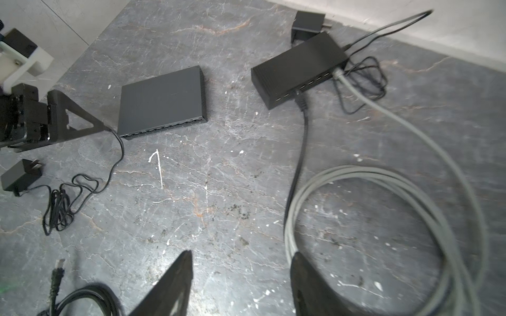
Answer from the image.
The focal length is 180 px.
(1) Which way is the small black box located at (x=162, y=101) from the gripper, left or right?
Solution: Left
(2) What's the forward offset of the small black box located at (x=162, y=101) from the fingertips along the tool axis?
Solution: About 26.6 cm
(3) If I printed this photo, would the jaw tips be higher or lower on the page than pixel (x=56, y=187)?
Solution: Lower
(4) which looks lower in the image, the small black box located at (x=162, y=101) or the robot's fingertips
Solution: The robot's fingertips
